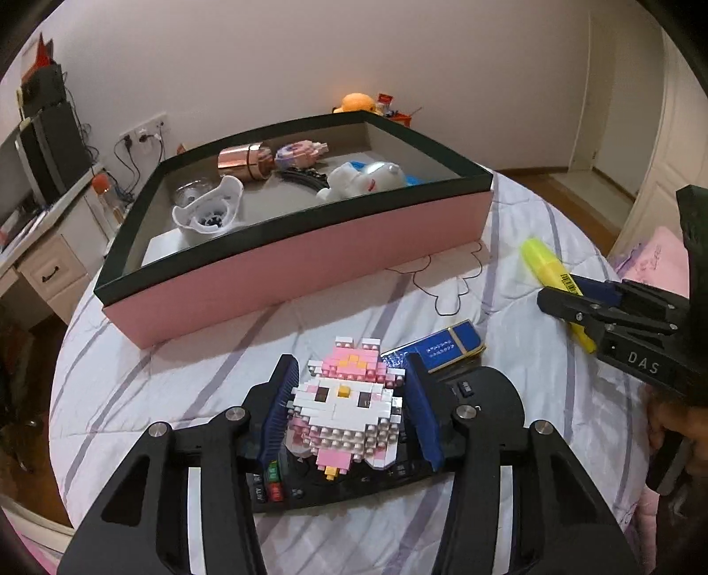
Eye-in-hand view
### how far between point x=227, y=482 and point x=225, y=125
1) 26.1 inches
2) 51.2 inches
2

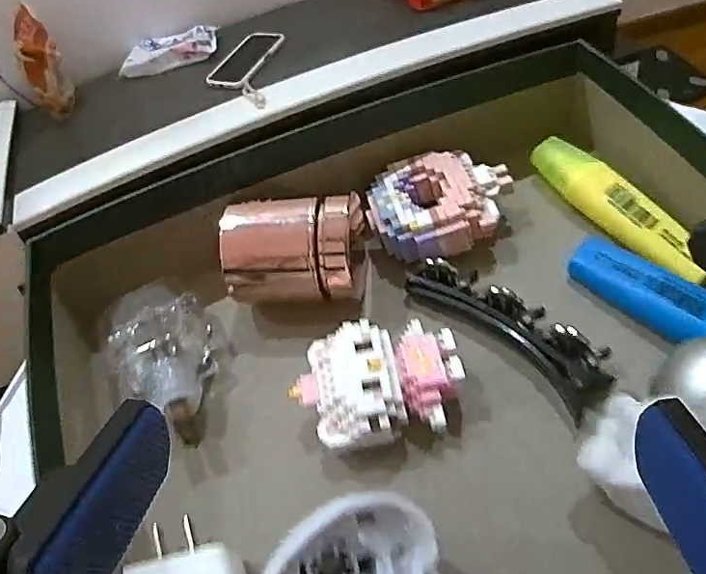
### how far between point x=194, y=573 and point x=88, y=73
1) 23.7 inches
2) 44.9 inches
2

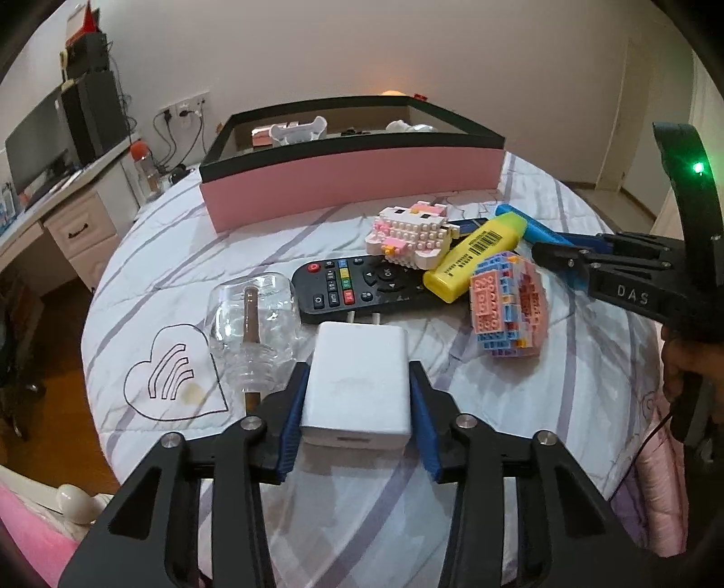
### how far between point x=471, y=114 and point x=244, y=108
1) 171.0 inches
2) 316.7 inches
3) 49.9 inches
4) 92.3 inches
3

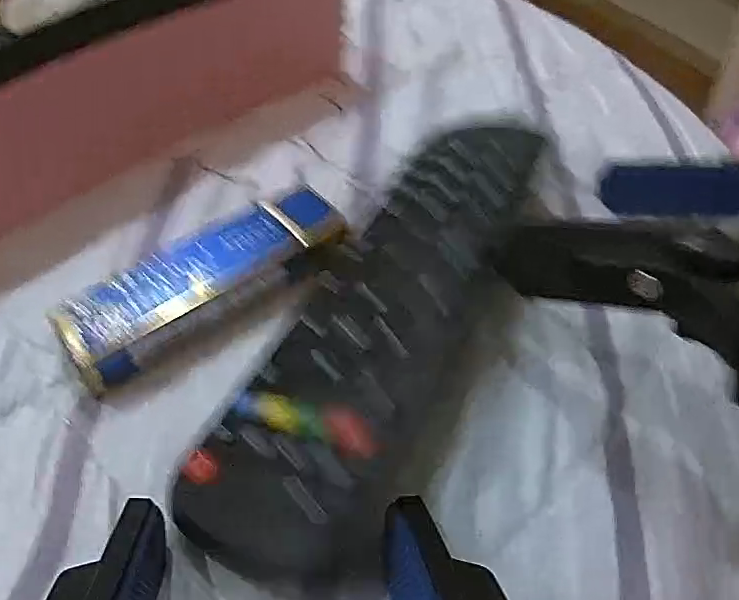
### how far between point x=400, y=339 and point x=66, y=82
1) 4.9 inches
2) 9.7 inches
1

